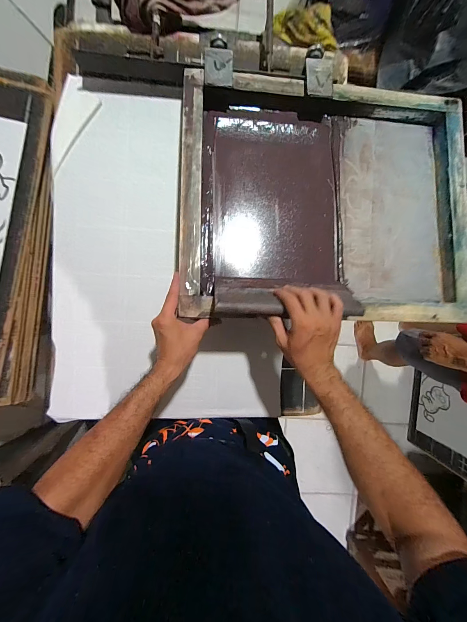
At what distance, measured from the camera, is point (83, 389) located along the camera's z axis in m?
0.563

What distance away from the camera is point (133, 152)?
0.547 m

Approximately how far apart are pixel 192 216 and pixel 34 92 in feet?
1.805

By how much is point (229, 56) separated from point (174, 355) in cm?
55.6

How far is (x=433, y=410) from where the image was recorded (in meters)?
1.306

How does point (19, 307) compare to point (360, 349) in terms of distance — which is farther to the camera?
point (360, 349)

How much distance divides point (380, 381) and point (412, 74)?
1.365 m

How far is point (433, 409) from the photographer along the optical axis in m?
1.302

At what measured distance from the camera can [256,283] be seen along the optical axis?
0.472m

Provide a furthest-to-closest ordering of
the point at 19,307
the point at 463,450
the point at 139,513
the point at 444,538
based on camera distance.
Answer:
the point at 463,450, the point at 19,307, the point at 139,513, the point at 444,538

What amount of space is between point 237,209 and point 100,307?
0.354 metres

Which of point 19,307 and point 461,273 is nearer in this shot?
point 461,273

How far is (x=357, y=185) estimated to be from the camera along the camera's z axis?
548 millimetres

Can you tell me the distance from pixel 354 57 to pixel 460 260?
1.144 m

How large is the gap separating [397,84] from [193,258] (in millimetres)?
1277

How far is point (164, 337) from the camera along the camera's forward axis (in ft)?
1.358

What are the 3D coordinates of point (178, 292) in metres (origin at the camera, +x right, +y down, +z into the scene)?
(-0.093, -0.031, 0.449)

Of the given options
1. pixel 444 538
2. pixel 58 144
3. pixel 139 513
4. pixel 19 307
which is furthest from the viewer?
pixel 19 307

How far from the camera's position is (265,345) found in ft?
1.951

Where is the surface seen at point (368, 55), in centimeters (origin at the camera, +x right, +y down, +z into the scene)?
(56.3, -106.7, 110.2)

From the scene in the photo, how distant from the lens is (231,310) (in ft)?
1.376

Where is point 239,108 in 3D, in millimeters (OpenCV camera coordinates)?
(11, -416, 541)

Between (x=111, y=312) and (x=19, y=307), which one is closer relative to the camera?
(x=111, y=312)
